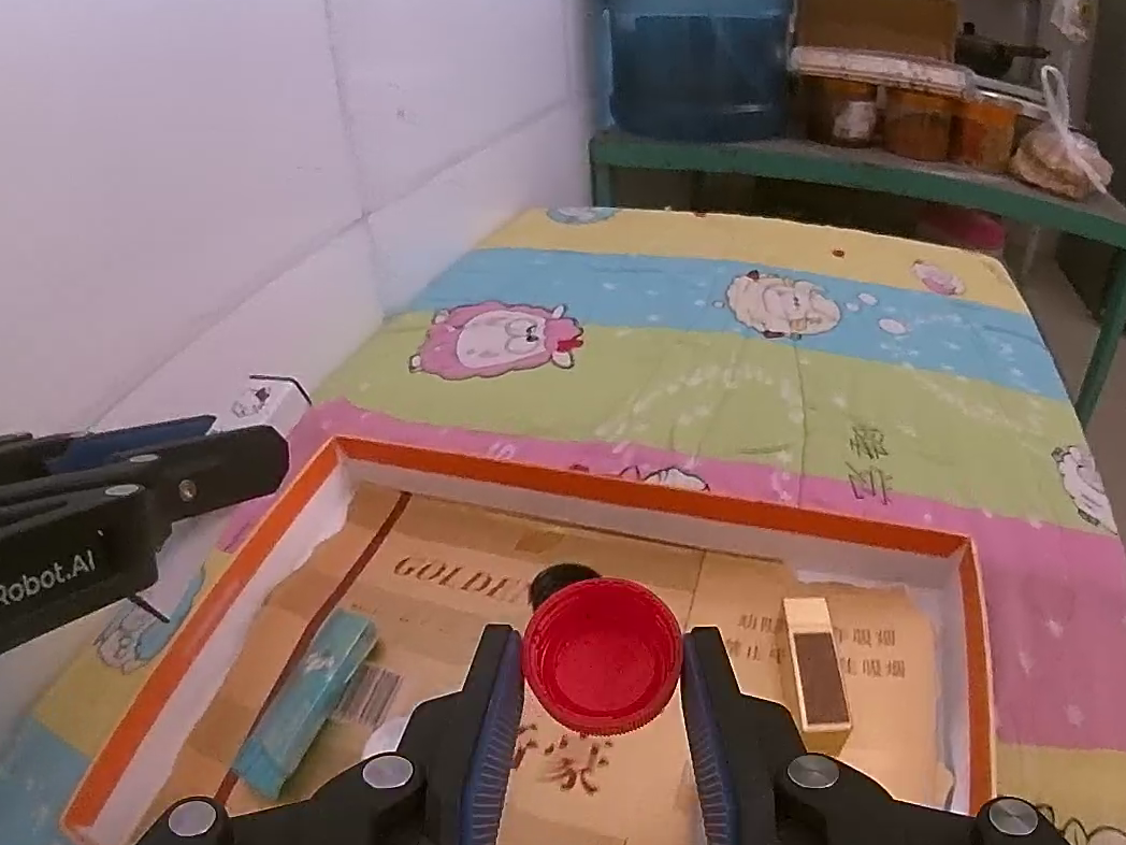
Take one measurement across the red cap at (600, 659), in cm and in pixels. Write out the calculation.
Real span ≈ 3.1 cm
Opposite edges: (591, 736), (611, 578)
Apparent span = √((611 - 591)² + (736 - 578)²) = 159 px
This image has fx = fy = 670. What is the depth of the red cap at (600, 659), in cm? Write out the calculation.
Depth = focal length · real span / apparent span = 670 · 3.1 / 159 = 13.1 cm
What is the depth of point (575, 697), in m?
0.122
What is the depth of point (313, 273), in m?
0.407
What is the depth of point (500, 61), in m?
0.572
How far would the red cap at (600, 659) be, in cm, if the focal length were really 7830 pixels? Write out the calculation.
Depth = focal length · real span / apparent span = 7830 · 3.1 / 159 = 152.7 cm
